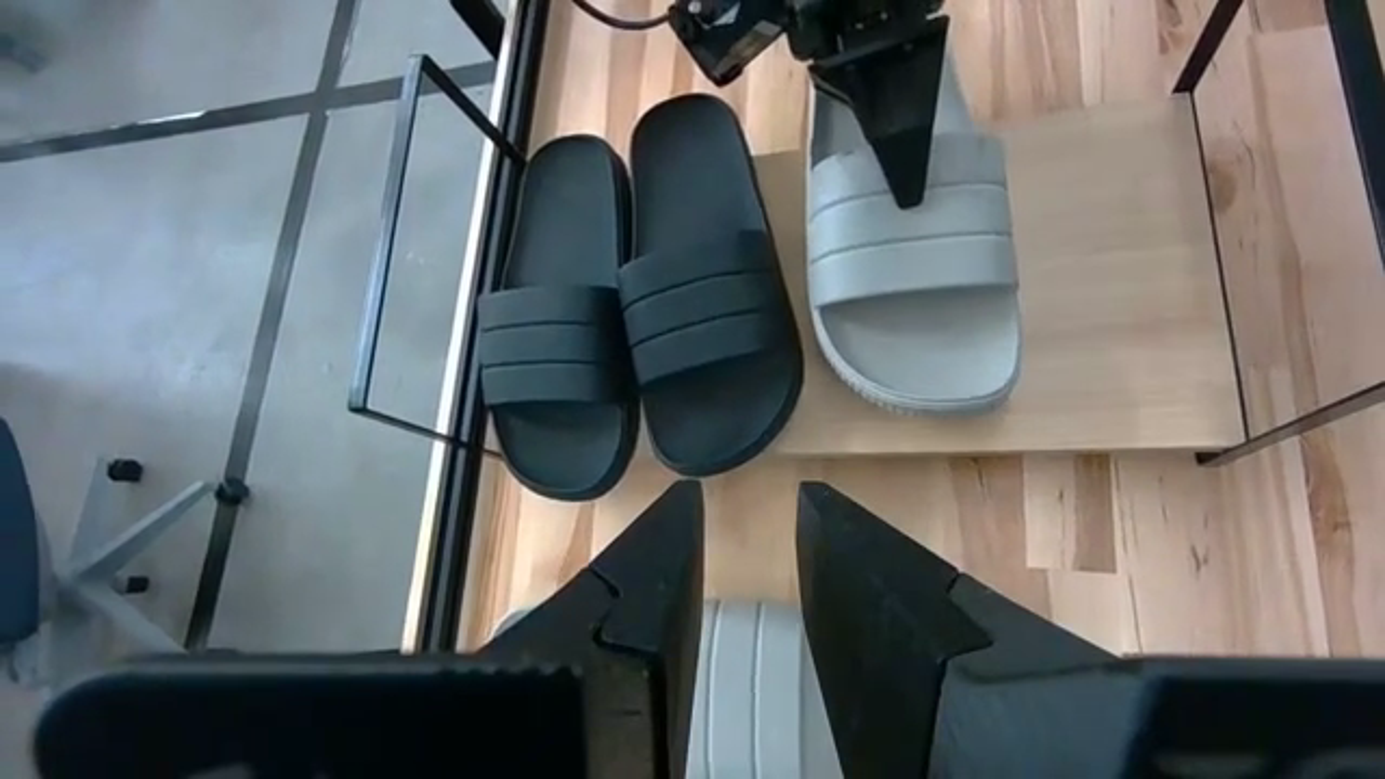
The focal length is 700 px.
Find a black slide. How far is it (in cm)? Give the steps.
Position in the image: (704, 295)
Opposite edges: (623, 302), (777, 267)
Size in the image = sqrt((777 - 623)^2 + (302 - 267)^2) = 158 px
Real size ≈ 8.8 cm
Depth = focal length * real size / size in the image = 700 * 8.8 / 158 = 39.0 cm
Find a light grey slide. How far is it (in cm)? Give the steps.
Position in the image: (912, 267)
Opposite edges: (807, 245), (1012, 231)
Size in the image = sqrt((1012 - 807)^2 + (245 - 231)^2) = 205 px
Real size ≈ 9.2 cm
Depth = focal length * real size / size in the image = 700 * 9.2 / 205 = 31.4 cm
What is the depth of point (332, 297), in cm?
188.1
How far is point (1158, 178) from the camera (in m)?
0.380
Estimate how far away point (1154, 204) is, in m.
0.377
